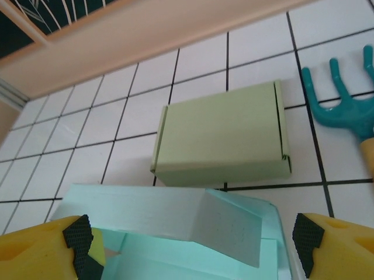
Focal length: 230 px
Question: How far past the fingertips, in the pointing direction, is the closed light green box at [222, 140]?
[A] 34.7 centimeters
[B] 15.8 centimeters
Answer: B

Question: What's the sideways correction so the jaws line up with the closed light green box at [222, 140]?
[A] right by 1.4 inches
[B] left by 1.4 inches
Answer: A

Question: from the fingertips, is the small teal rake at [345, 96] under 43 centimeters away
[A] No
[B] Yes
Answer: B

